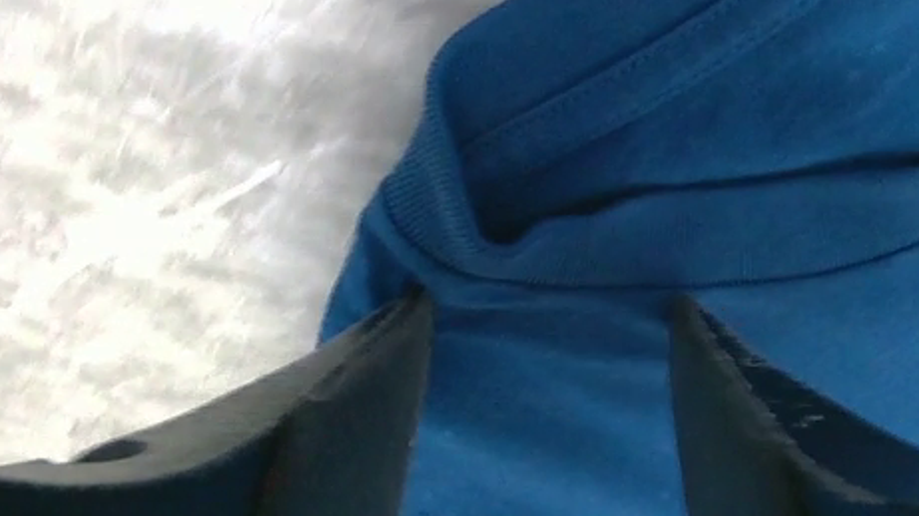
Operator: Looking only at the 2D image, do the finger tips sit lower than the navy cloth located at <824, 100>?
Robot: yes
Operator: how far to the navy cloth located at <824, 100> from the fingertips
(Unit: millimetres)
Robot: approximately 64 millimetres
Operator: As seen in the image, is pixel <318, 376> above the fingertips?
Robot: no
